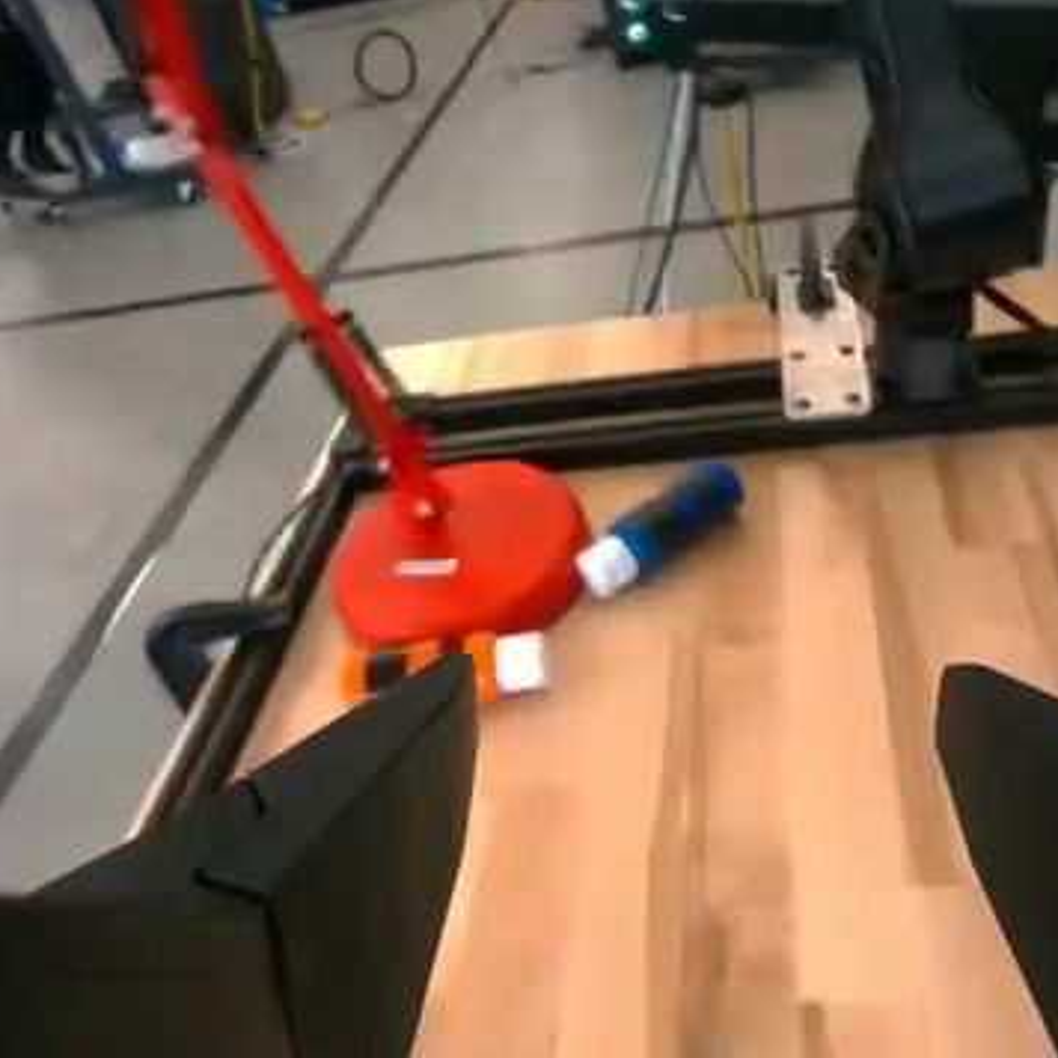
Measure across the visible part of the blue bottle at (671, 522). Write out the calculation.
True span ≈ 10.3 cm
Opposite edges: (586, 581), (738, 476)
Span in pixels = sqrt((738 - 586)^2 + (581 - 476)^2) = 185 px
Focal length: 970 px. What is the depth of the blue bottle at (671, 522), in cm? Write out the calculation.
Distance = focal length * true span / span in pixels = 970 * 10.3 / 185 = 54.0 cm
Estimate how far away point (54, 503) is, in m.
2.262
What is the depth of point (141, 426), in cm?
245.1
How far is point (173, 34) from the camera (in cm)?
43.7
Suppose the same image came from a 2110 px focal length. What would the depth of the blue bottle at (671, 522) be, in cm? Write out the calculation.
Distance = focal length * true span / span in pixels = 2110 * 10.3 / 185 = 117.5 cm
